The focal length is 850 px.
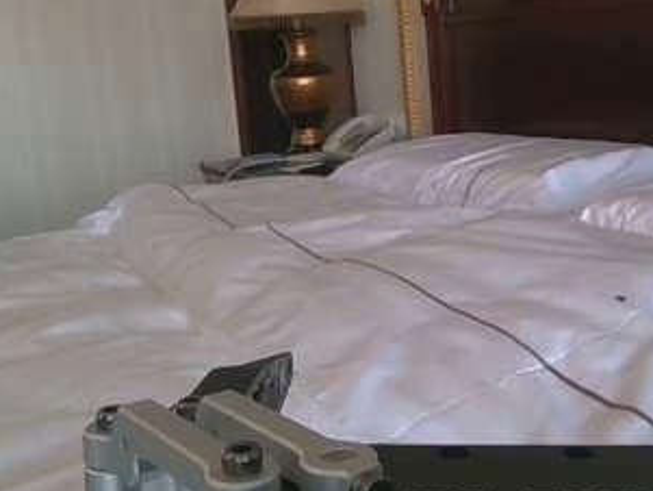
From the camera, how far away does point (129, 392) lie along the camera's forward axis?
86.5 cm

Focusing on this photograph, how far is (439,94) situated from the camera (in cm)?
236.8

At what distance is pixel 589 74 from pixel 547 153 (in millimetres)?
267

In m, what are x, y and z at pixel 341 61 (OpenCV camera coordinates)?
(0.055, -0.643, 2.961)

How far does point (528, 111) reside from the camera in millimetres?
2072

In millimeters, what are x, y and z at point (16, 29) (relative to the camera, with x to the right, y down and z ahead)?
(-1260, -893, 3634)

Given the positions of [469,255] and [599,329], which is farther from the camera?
[469,255]

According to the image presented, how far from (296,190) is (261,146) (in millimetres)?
2367

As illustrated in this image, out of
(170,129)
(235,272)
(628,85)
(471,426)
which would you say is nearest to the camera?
(471,426)

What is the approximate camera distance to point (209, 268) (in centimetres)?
114.3

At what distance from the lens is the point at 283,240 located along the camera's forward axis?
3.933 ft

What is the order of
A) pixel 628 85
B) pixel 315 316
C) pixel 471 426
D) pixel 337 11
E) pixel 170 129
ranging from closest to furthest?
1. pixel 471 426
2. pixel 315 316
3. pixel 628 85
4. pixel 337 11
5. pixel 170 129

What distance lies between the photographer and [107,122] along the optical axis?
3.855 meters

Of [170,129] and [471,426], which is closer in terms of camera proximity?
[471,426]

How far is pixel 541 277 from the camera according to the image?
2.805 ft

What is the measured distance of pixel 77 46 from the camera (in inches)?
147.32

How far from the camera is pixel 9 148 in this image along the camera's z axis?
3704 millimetres

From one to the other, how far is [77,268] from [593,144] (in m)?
1.038

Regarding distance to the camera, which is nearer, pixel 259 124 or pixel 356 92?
pixel 356 92

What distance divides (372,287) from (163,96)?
10.509 ft

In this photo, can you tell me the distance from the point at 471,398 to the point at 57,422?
1.270ft

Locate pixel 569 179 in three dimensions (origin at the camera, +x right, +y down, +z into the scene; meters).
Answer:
(0.452, -0.122, 1.536)

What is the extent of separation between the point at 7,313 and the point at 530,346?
0.778 metres
